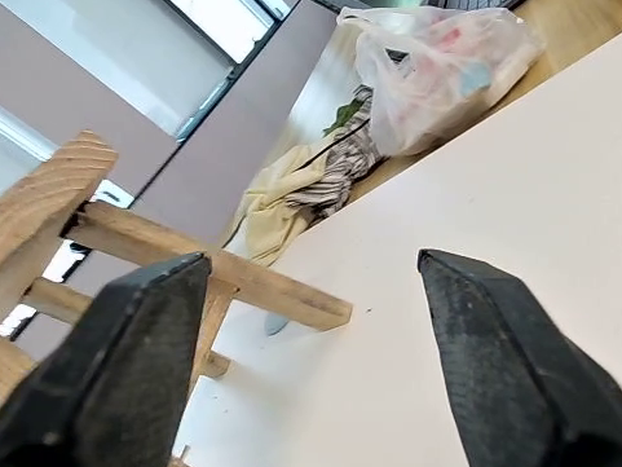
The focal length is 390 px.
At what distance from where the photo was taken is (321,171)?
0.566 m

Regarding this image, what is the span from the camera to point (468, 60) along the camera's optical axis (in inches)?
15.63

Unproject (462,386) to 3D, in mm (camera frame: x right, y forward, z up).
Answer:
(30, 77, -30)

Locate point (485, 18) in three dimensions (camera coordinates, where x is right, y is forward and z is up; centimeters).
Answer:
(18.1, 42.0, 22.2)

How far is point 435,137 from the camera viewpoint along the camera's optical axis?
427 millimetres

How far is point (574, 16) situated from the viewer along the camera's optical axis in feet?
1.285

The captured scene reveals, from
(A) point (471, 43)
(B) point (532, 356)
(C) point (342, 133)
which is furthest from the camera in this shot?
(C) point (342, 133)

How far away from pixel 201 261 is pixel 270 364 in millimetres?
317

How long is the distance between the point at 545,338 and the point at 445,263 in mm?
30

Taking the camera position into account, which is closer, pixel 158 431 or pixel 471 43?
pixel 158 431

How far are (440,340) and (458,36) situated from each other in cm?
42.1

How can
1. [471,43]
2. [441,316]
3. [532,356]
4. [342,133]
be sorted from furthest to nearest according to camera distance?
[342,133] → [471,43] → [441,316] → [532,356]

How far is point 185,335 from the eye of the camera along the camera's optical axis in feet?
0.274

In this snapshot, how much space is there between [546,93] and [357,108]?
0.344m

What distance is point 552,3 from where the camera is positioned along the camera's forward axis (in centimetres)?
43.8

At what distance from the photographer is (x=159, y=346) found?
0.071 m

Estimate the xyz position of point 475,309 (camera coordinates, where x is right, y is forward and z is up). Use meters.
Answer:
(0.030, 0.071, -0.014)

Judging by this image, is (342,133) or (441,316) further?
(342,133)

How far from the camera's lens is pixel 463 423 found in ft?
0.253

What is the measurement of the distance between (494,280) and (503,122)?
12.69 inches

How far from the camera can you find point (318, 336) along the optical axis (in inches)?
13.93

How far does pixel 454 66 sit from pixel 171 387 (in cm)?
41.5

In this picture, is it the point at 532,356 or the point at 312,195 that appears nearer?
the point at 532,356
